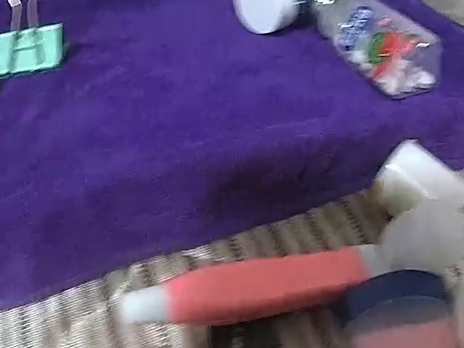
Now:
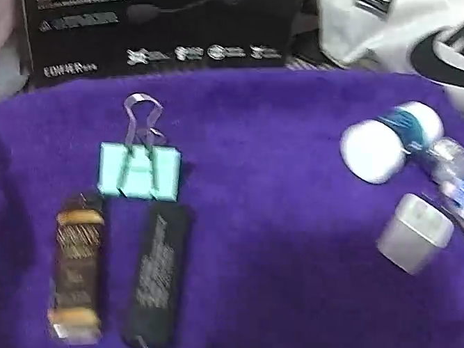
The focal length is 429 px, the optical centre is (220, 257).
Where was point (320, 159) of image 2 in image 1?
[216, 23]
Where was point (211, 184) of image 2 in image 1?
[96, 53]
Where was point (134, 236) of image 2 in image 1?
[15, 101]
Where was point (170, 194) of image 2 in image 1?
[53, 63]
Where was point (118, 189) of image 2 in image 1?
[9, 70]
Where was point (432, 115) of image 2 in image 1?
out of view
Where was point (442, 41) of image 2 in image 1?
out of view
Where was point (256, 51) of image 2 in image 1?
out of view
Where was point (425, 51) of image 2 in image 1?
out of view
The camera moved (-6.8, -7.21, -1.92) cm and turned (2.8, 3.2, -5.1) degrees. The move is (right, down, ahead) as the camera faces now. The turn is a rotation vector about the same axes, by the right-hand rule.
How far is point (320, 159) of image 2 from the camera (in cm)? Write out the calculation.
Same point in image 1: (216, 23)
Lens distortion: too large to triangulate
Depth ≈ 26.6 cm
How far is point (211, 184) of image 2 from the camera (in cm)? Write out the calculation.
Same point in image 1: (96, 53)
Lens distortion: too large to triangulate
Depth ≈ 24.1 cm
